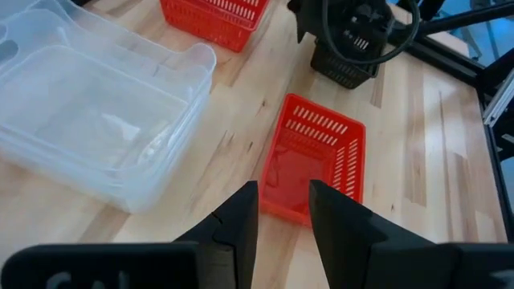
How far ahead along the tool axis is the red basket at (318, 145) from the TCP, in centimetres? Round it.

26 cm in the pointing direction.

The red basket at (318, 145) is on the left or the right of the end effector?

Confirmed: right.

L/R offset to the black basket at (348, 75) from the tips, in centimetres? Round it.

About 14 cm to the right, I think.

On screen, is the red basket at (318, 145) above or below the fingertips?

In the image, the red basket at (318, 145) is above the fingertips.

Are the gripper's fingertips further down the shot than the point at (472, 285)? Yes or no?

No.

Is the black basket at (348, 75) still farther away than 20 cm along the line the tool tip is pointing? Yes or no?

yes

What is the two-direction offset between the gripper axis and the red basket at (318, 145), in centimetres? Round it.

Move the gripper 7 cm to the right and 7 cm down.

